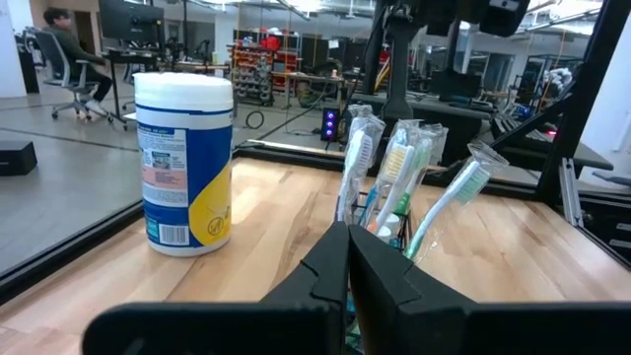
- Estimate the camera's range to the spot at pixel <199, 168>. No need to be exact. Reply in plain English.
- The spot at pixel <199, 168> is at a depth of 0.36m.
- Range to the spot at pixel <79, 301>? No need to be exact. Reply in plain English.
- Measured from the camera, the spot at pixel <79, 301> is 0.31m away.
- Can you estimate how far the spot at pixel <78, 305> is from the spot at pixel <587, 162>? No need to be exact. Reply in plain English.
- Between the spot at pixel <587, 162> and the spot at pixel <78, 305>, the distance is 1.05m.
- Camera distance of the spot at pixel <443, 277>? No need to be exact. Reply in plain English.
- The camera is separated from the spot at pixel <443, 277> by 0.41m.
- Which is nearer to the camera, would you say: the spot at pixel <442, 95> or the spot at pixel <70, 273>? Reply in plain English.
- Comparing the spot at pixel <442, 95> with the spot at pixel <70, 273>, the nearer to the camera is the spot at pixel <70, 273>.
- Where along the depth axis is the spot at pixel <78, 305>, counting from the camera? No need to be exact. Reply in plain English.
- By my estimate, the spot at pixel <78, 305> is 0.31m from the camera.
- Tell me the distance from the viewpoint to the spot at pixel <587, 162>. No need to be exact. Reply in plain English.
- The z-distance from the camera to the spot at pixel <587, 162> is 0.80m.
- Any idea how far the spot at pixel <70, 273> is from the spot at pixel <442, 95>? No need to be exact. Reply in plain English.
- The direct distance between the spot at pixel <70, 273> and the spot at pixel <442, 95> works out to 1.22m.
